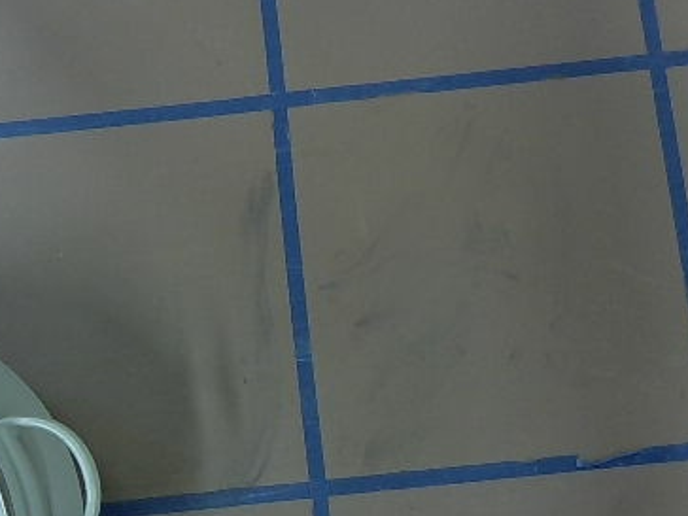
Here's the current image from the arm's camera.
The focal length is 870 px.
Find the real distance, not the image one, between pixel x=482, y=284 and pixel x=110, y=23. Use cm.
It's about 28.4 cm.
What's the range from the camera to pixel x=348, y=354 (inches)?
Maybe 20.7 in.
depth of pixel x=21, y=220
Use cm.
About 52.8 cm.
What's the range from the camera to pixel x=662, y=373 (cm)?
Pixel x=662, y=373 sits about 53.4 cm away.
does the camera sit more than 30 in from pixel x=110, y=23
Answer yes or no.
no
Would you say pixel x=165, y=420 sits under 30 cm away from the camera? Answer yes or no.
no
